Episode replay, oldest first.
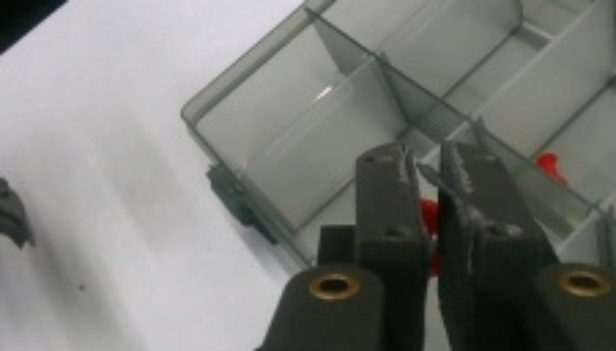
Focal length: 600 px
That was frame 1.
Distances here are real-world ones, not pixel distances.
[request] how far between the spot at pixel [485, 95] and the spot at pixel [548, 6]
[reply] It comes to 0.041 m.
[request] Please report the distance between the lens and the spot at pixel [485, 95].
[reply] I'd say 0.231 m.
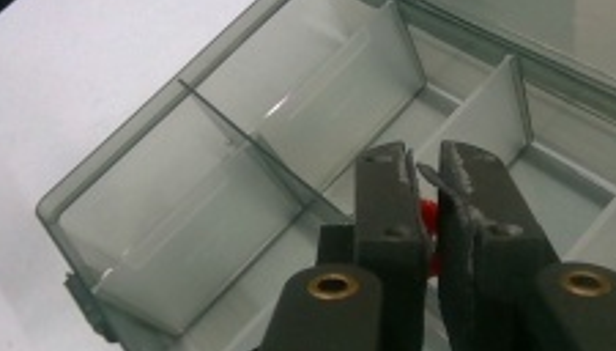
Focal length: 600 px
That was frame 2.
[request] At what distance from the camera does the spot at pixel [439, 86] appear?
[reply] 0.216 m or so.
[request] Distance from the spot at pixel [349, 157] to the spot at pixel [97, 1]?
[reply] 0.211 m or so.
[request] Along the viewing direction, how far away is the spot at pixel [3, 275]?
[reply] Roughly 0.263 m.
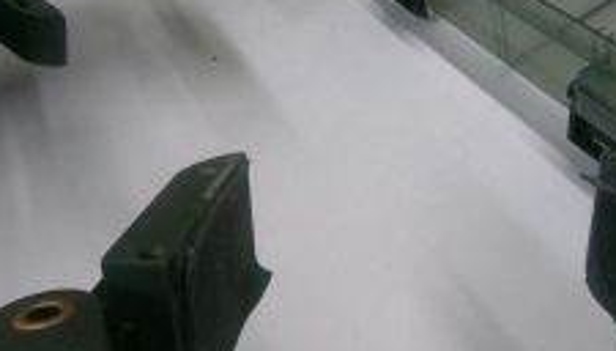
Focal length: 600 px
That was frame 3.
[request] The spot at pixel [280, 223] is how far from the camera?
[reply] 0.210 m or so.
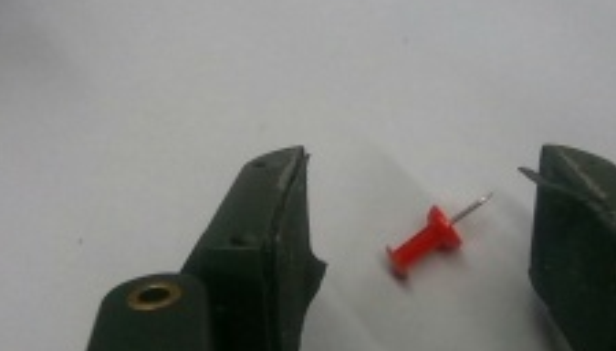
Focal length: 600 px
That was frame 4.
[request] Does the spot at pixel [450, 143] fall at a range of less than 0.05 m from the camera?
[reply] no
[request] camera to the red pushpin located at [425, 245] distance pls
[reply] Roughly 0.107 m from the viewpoint.
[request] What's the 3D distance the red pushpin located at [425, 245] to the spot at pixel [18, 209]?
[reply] Best guess: 0.105 m.
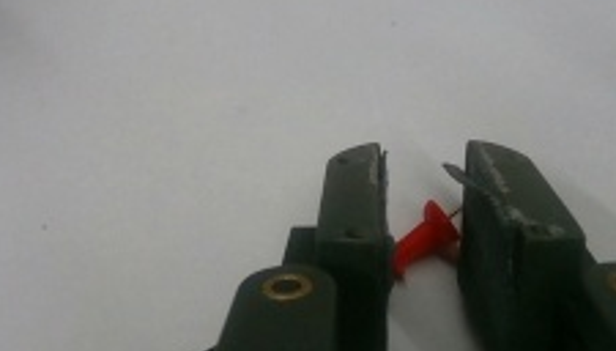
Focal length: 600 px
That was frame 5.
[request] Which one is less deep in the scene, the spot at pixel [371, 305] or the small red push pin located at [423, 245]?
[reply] Looks like the spot at pixel [371, 305].
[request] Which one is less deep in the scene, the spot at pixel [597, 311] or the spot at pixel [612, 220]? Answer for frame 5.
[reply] The spot at pixel [597, 311], by the look of it.
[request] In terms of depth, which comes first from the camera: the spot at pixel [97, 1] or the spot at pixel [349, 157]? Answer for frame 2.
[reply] the spot at pixel [349, 157]
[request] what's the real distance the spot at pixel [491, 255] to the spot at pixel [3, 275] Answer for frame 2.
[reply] roughly 0.242 m
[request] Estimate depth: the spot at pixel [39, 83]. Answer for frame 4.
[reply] 0.182 m, roughly.
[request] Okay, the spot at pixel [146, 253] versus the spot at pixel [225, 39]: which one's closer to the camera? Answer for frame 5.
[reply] The spot at pixel [146, 253] is closer to the camera.
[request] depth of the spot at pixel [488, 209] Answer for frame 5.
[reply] The depth is 0.080 m.
